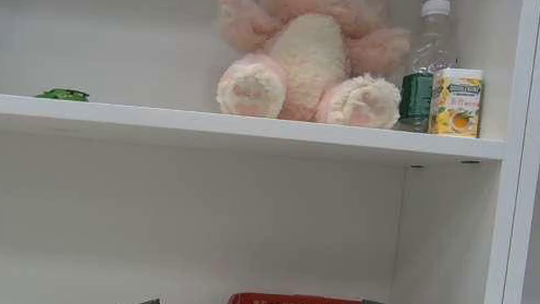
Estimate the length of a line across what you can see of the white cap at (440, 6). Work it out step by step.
Actual span ≈ 3.2 cm
Edge pixels: (422, 8), (450, 6)
Apparent span = √((450 − 422)² + (8 − 6)²) = 28 px
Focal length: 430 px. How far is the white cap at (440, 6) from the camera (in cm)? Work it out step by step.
Distance from the camera = focal length × actual span ÷ apparent span = 430 × 3.2 ÷ 28 = 49.1 cm
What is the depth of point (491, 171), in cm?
43.0
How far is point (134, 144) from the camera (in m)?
0.635
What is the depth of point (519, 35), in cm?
40.6
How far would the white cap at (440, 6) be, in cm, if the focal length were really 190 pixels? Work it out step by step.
Distance from the camera = focal length × actual span ÷ apparent span = 190 × 3.2 ÷ 28 = 21.7 cm
